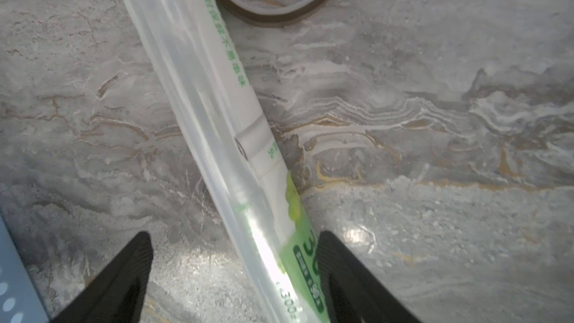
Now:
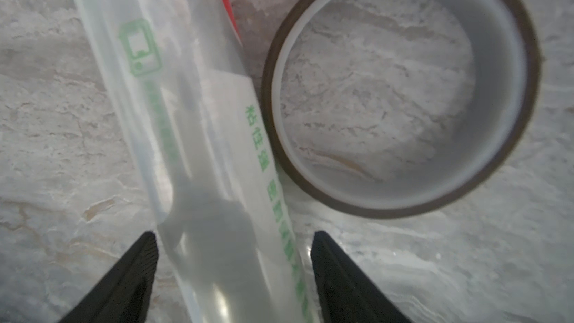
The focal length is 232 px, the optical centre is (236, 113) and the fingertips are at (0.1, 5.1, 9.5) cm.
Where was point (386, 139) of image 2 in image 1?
out of view
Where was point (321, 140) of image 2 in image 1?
out of view
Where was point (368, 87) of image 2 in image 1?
out of view
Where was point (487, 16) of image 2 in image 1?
out of view
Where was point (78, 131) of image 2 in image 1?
[88, 28]
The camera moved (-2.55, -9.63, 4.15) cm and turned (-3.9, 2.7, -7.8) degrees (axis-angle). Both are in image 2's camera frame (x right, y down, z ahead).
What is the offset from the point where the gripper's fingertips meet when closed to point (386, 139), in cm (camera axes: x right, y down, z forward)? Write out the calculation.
Match in image 1: out of view, so can't triangulate
Estimated depth ≈ 10.2 cm
Right of the camera = (x − centre x) × depth ÷ focal length = (386 − 236) × 10.2 ÷ 232 = 6.6 cm
Down from the camera = (y − centre y) × depth ÷ focal length = (139 − 113) × 10.2 ÷ 232 = 1.1 cm
From the fingertips = (right, down, depth) − fingertips = (6.6, 1.1, 10.2) − (0.1, 5.1, 9.5) = (6.5, -4.0, 0.7) cm
Would the fingertips close on that exact spot? no
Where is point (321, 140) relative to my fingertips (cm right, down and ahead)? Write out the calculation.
Match in image 1: out of view, so can't triangulate
Estimated depth ≈ 10.5 cm
Right of the camera = (x − centre x) × depth ÷ focal length = (321 − 236) × 10.5 ÷ 232 = 3.8 cm
Down from the camera = (y − centre y) × depth ÷ focal length = (140 − 113) × 10.5 ÷ 232 = 1.2 cm
From the fingertips = (right, down, depth) − fingertips = (3.8, 1.2, 10.5) − (0.1, 5.1, 9.5) = (3.7, -3.9, 1.0) cm
Would the fingertips close on that exact spot? no
